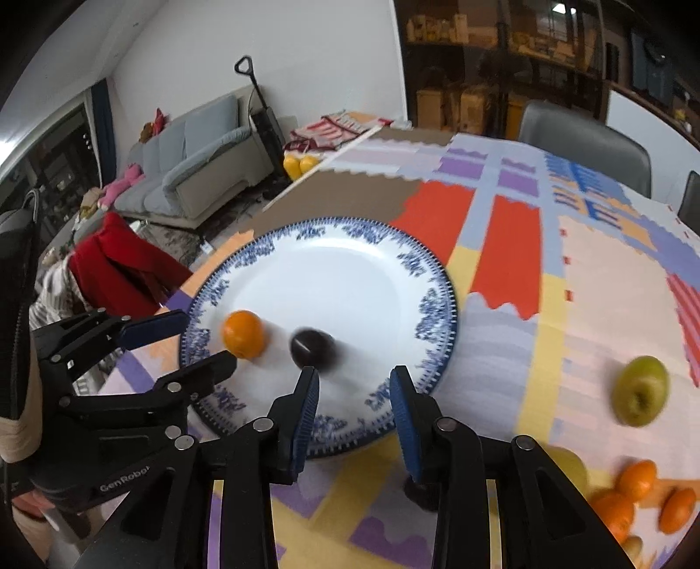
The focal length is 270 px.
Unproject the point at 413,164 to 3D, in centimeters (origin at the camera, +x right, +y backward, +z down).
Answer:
(8.7, -35.5, -20.2)

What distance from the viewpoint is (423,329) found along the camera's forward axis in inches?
6.81

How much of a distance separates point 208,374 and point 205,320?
9.5cm

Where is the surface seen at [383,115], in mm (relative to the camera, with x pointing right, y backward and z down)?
(166, -1290, -1082)

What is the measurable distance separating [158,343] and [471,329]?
0.276 m

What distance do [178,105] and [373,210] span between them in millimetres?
3056

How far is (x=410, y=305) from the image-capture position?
0.190 metres

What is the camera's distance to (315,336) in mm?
169

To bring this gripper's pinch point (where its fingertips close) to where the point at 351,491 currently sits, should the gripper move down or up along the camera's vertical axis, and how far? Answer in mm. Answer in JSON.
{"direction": "down", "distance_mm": 70}

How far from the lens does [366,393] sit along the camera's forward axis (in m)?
0.153

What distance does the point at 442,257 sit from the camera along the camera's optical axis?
0.226 m

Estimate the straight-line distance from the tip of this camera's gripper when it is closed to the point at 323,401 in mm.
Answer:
41

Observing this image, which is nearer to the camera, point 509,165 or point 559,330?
point 559,330

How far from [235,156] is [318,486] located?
1964mm

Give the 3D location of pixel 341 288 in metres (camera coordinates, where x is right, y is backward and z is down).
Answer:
(-0.011, -0.215, -0.011)

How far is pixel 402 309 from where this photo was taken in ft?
0.626

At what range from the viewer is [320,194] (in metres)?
0.329

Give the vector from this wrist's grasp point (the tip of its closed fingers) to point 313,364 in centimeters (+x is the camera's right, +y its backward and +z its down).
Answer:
(-2.7, -3.4, 0.2)

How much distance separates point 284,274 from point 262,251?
0.041 metres

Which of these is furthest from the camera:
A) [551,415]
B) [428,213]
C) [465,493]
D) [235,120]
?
[235,120]

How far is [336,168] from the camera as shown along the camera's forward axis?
0.377m

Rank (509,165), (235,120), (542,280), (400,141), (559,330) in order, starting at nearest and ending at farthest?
(559,330), (542,280), (509,165), (400,141), (235,120)

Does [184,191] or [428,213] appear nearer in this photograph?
[428,213]

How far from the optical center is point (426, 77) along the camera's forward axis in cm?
87.5

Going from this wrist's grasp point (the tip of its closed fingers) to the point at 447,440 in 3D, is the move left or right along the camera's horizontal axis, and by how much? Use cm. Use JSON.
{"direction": "right", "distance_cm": 2.5}

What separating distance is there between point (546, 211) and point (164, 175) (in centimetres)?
291.5

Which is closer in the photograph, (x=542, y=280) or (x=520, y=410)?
(x=520, y=410)
